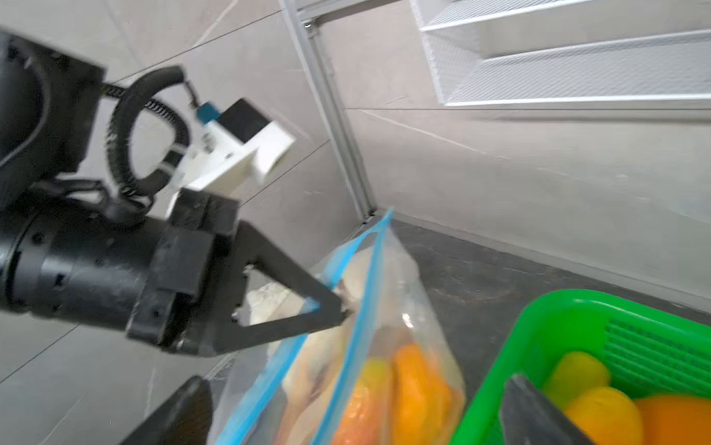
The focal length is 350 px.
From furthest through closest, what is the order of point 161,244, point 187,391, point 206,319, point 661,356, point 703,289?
point 703,289 > point 661,356 > point 206,319 > point 161,244 > point 187,391

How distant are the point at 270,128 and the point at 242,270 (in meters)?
0.089

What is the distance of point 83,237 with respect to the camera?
0.531ft

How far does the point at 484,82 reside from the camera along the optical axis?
1.260ft

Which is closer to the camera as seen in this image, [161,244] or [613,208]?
[161,244]

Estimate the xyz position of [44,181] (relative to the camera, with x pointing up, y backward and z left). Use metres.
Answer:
(0.018, -0.163, 0.144)

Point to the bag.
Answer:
(367, 391)

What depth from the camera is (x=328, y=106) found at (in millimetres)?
708

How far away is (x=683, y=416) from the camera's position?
0.974ft

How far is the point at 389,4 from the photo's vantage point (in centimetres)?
49.4

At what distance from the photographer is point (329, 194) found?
778mm

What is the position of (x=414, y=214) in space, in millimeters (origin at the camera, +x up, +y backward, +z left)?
(19, -752, -129)

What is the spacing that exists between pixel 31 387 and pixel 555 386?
664 millimetres

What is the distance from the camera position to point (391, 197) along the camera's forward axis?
0.773 m

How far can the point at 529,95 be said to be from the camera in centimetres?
32.5

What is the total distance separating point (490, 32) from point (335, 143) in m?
0.406

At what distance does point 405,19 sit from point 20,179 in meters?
0.483
